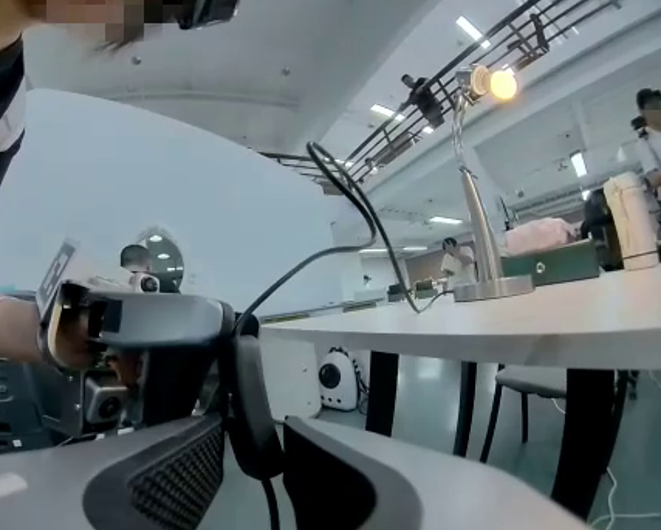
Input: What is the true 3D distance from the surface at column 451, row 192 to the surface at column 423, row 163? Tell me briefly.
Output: Best guess: 1.34 meters.
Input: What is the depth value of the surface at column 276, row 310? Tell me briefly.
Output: 1.98 meters or so.
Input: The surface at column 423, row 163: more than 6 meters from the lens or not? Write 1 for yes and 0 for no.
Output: 0
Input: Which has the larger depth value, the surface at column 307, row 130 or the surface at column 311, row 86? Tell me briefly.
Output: The surface at column 307, row 130, I'd say.
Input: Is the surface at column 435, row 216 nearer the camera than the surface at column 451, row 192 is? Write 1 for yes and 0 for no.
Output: 0
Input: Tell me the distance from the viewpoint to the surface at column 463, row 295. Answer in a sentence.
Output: I'd say 0.40 meters.
